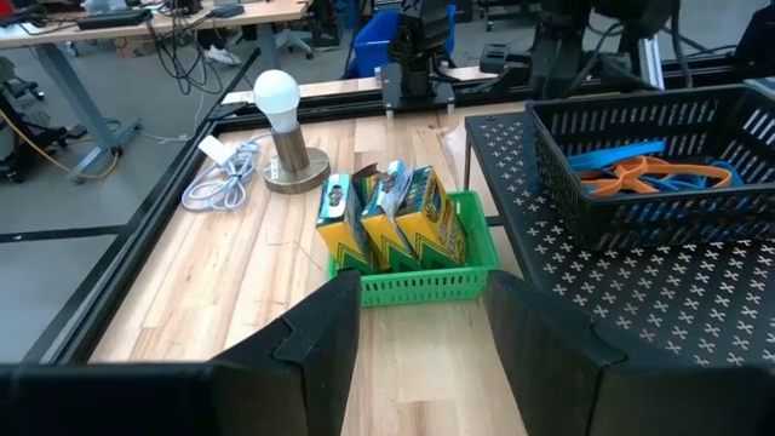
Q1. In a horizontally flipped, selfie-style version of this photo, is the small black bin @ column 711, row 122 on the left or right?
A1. Left

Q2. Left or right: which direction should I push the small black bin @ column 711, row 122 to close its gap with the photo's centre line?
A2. Left

